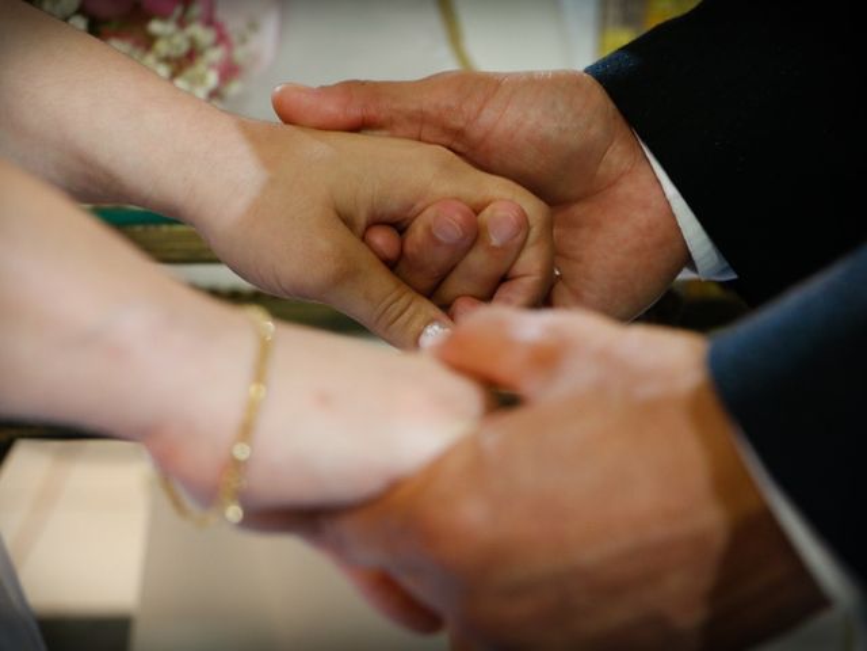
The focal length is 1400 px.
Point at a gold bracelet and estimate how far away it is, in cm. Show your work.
Pixel: (240, 441)
Opposite edges: (205, 525), (267, 311)
Apparent size = sqrt((267 - 205)^2 + (525 - 311)^2) = 223 px
True size: about 6.3 cm
Depth = focal length * true size / apparent size = 1400 * 6.3 / 223 = 39.6 cm
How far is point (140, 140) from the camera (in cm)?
52.9
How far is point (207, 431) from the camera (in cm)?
39.0
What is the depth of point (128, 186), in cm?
53.9
